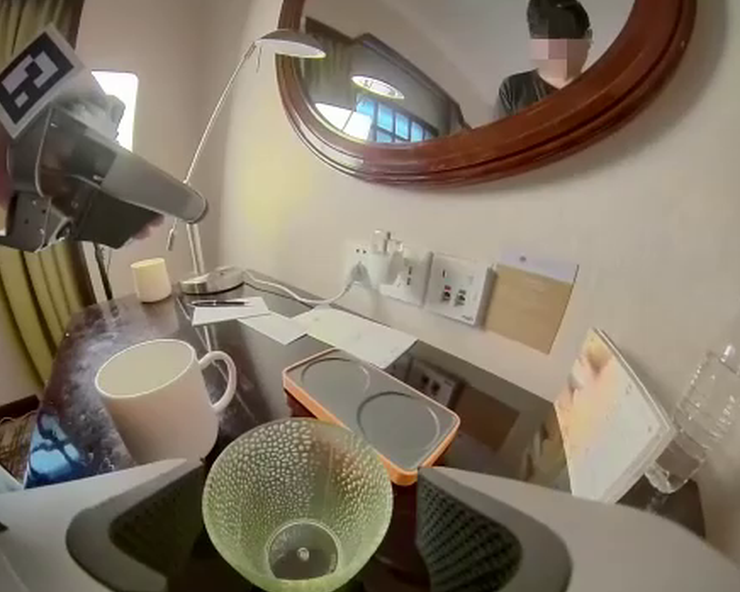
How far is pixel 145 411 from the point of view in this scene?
0.11 m

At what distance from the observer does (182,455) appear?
14.0cm

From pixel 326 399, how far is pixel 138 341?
35.2 centimetres

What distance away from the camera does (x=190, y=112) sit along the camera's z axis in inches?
32.04

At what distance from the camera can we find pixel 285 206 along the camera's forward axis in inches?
25.18

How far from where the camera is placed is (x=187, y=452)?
14.4cm

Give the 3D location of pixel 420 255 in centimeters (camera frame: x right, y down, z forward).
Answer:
(8.0, -6.5, 41.9)

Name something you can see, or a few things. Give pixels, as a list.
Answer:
- green glass cup (296, 508)

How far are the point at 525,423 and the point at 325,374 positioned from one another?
24.4cm

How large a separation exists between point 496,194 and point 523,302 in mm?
145

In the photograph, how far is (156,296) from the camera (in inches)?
18.79

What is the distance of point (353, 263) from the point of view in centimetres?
51.3

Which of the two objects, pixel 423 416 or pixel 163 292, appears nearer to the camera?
pixel 423 416

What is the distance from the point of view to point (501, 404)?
0.29m

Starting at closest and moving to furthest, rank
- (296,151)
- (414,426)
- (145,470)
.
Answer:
(145,470), (414,426), (296,151)

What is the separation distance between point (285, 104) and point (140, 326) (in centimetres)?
59.7

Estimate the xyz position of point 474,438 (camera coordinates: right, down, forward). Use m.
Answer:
(0.113, 0.141, 0.237)

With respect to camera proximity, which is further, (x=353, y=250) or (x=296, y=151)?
(x=296, y=151)
